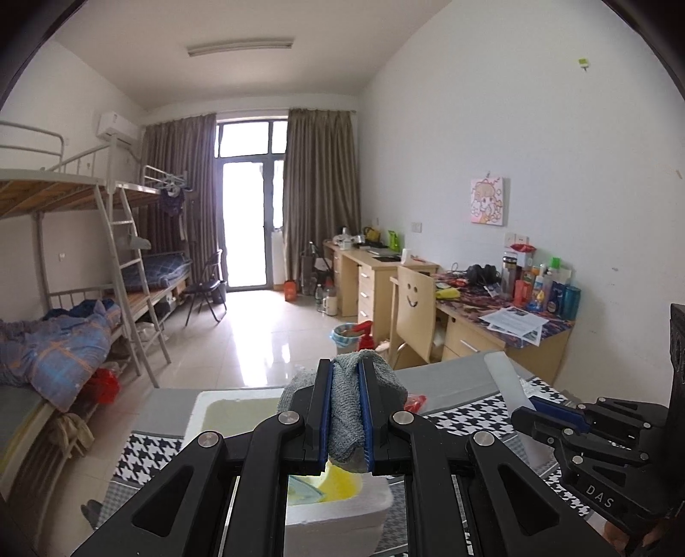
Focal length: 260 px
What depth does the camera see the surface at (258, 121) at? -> 3.212 m
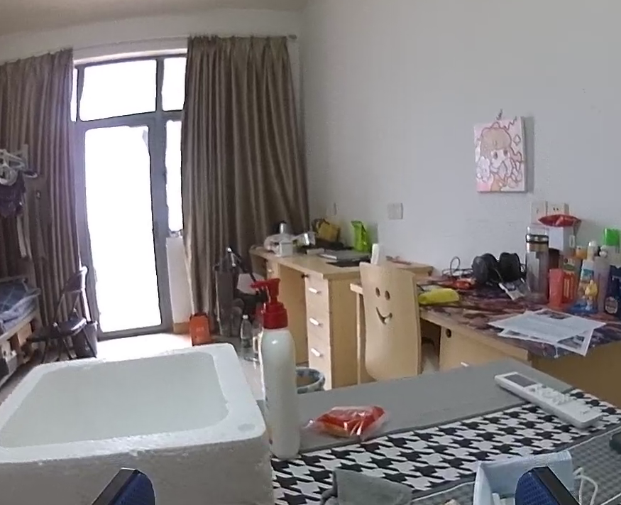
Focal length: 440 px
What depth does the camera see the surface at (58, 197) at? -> 3.372 m
